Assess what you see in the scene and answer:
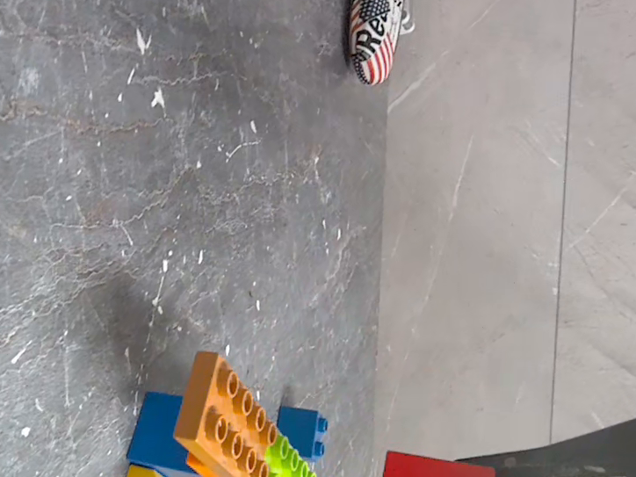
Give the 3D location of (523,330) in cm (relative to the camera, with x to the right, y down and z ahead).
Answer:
(21.9, 10.4, 75.4)

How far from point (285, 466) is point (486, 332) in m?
0.53

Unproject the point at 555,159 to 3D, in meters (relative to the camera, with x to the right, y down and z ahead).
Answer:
(0.240, -0.072, 0.761)

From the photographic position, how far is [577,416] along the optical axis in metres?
0.73

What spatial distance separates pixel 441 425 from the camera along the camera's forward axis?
766 millimetres

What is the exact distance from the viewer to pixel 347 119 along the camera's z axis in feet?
1.91

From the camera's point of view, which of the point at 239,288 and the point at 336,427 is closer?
the point at 239,288

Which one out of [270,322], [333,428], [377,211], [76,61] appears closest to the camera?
[76,61]

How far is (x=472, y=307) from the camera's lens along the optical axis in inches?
30.29

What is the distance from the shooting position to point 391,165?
0.81 metres

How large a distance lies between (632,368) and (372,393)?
0.26 metres

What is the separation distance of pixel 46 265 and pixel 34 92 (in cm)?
5.6

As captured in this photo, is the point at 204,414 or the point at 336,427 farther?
the point at 336,427

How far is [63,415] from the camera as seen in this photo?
0.658 ft

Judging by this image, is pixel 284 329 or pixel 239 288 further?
pixel 284 329

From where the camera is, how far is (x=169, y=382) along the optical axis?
0.905 ft

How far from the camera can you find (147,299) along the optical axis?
0.26 metres

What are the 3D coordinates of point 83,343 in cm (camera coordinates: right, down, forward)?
(-9.0, 3.7, 21.4)

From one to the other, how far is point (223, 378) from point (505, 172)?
62.2 centimetres

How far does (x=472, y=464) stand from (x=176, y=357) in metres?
0.14

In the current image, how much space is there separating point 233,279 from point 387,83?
1.684 ft

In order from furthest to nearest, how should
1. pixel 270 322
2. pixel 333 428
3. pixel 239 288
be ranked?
pixel 333 428 > pixel 270 322 > pixel 239 288

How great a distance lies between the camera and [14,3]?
18.7cm
